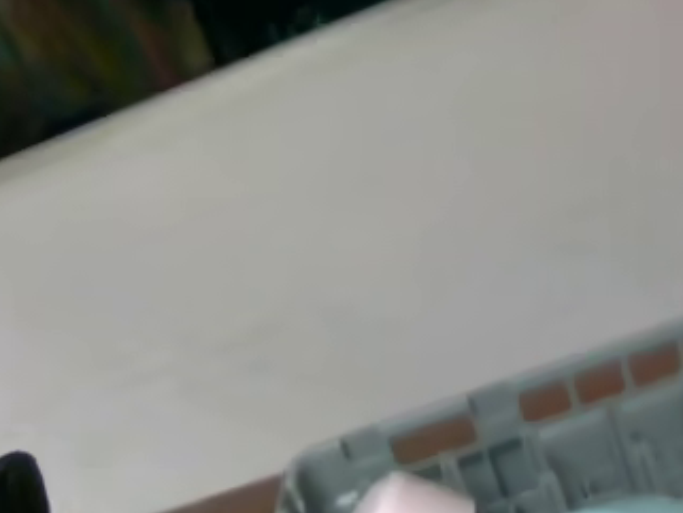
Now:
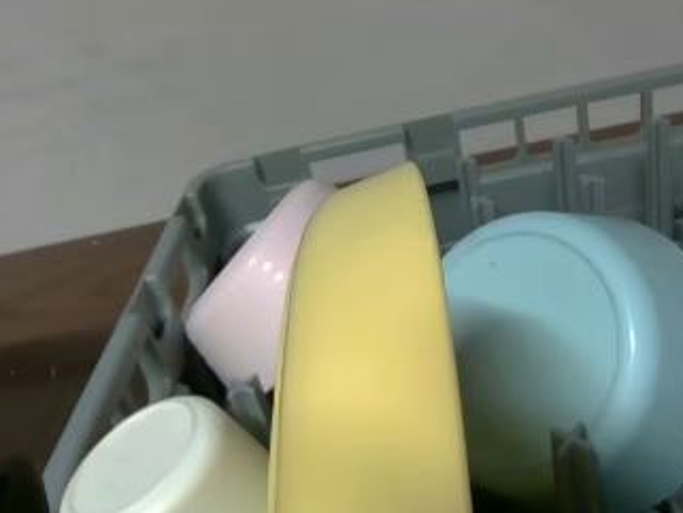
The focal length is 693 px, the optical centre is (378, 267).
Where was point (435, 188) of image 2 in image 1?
[502, 447]
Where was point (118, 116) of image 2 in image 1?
[213, 394]
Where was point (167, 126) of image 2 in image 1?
[256, 398]
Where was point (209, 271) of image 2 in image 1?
out of view
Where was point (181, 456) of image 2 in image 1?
out of view
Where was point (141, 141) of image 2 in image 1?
[234, 413]
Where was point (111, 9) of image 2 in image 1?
[204, 308]
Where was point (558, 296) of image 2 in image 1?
out of view
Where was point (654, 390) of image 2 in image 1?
out of view
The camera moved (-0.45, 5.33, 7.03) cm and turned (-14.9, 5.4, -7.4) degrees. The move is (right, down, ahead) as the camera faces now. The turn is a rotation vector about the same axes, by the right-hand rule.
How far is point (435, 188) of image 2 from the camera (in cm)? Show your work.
In image 1: (502, 447)
Lens distortion: small
Corrected for the turn = (502, 447) rotated by (14.9, -5.4, 7.4) degrees = (421, 272)
Parallax in y = 272 - 188 = 84 px
Pixels from centre = 272 - 267 = 5 px
Depth = (focal length · move down - pixels from centre · move ahead) / parallax = (693 · 5.33 - 5 · 7.03) / 84 = (3693.69 - 35.15) / 84 = 3658.54 / 84 = 43.6 cm
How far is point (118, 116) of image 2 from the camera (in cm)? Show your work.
In image 1: (213, 394)
Lens distortion: small
Corrected for the turn = (213, 394) rotated by (14.9, -5.4, 7.4) degrees = (140, 187)
Parallax in y = 187 - 116 = 71 px
Pixels from centre = 187 - 267 = -80 px
Depth = (focal length · move down - pixels from centre · move ahead) / parallax = (693 · 5.33 - (-80) · 7.03) / 71 = (3693.69 - (-562.4)) / 71 = 4256.09 / 71 = 59.9 cm
